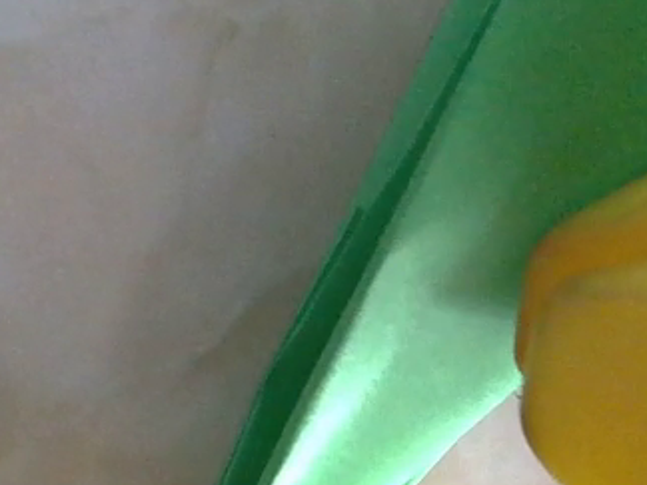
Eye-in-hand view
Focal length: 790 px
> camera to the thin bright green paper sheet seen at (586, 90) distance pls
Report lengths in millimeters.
It's about 85 mm away.
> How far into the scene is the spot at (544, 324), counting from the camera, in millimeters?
I'd estimate 67 mm.
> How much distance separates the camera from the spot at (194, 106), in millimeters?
Maybe 89 mm.
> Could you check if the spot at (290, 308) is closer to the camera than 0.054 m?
no
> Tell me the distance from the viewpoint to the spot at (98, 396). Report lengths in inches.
3.3 in or so.
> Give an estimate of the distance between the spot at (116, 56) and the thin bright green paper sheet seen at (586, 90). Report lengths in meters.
0.049 m or so.
